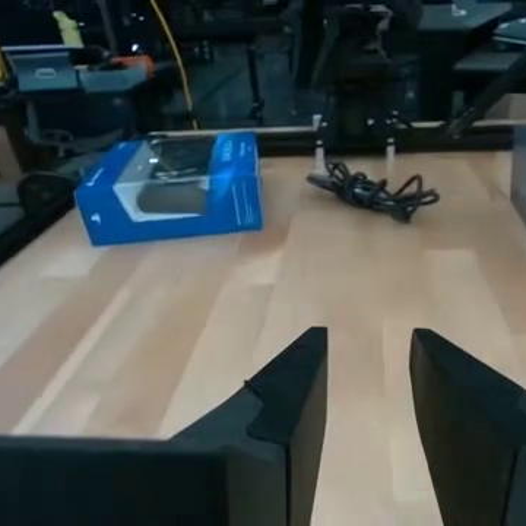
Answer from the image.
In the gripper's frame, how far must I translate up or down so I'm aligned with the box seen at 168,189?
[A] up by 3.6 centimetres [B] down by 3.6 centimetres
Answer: B
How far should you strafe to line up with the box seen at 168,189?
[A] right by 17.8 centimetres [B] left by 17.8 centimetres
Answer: B
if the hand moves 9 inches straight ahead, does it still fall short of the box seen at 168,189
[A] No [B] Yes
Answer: B
